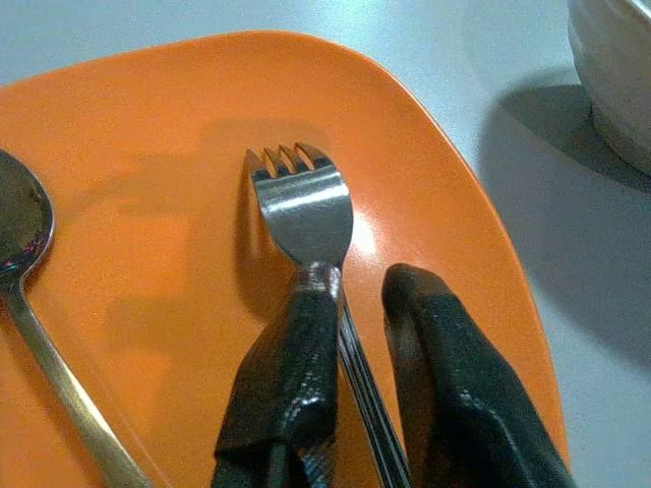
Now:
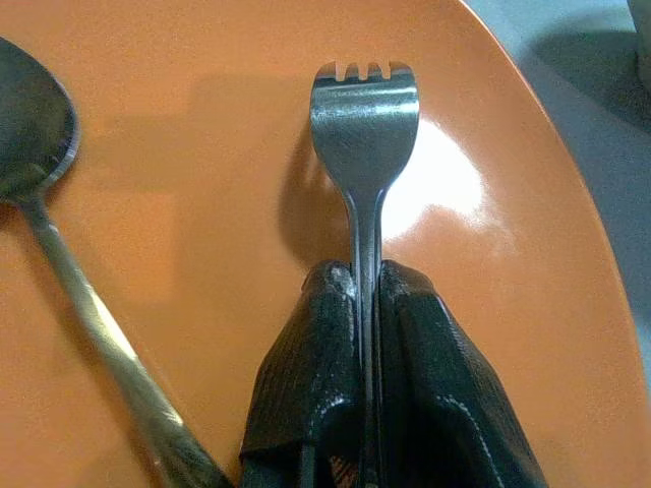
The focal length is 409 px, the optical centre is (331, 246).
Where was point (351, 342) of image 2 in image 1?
on the gripper
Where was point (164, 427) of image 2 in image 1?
moved
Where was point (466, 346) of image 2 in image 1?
on the gripper
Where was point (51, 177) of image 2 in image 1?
moved
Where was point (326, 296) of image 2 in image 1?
on the gripper
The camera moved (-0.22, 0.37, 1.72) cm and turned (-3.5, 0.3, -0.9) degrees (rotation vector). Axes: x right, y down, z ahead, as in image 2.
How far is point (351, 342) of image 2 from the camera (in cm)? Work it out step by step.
Same point in image 1: it moves with the camera, so can't triangulate
Estimated depth: about 6.8 cm
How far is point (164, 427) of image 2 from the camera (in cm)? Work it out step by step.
Same point in image 1: it moved, so can't triangulate
Estimated depth: about 8.6 cm
